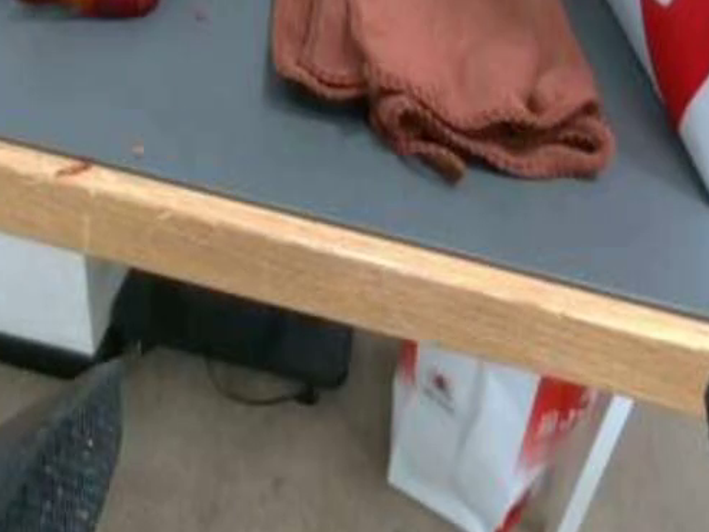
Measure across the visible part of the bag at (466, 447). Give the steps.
Actual size ≈ 24.6 cm
Opposite edges: (391, 426), (545, 469)
Size in the image = √((545 − 391)² + (469 − 426)²) = 160 px
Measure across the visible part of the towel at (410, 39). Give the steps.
Actual size ≈ 14.6 cm
Opposite edges: (275, 1), (596, 92)
Size in the image = √((596 − 275)² + (92 − 1)²) = 334 px
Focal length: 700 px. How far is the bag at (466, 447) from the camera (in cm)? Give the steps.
Distance = focal length × actual size / size in the image = 700 × 24.6 / 160 = 107.6 cm
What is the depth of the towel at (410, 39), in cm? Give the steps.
Distance = focal length × actual size / size in the image = 700 × 14.6 / 334 = 30.6 cm
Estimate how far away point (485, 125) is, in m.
0.275
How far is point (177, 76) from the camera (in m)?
0.285
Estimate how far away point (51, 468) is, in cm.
9.5
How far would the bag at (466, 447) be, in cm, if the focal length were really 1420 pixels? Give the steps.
Distance = focal length × actual size / size in the image = 1420 × 24.6 / 160 = 218.3 cm
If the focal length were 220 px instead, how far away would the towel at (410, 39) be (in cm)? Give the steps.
Distance = focal length × actual size / size in the image = 220 × 14.6 / 334 = 9.6 cm
